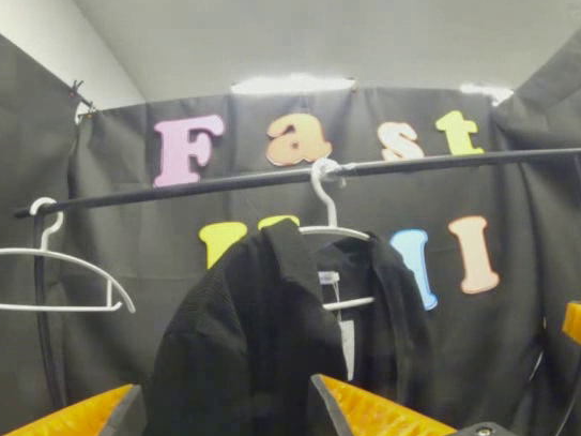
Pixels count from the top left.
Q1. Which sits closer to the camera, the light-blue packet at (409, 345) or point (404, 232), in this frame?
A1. Light-blue packet not found

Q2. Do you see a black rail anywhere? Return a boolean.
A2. True

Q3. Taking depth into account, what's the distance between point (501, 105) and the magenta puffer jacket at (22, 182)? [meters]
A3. No magenta puffer jacket in this image

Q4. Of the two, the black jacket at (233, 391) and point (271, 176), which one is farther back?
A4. Point (271, 176)

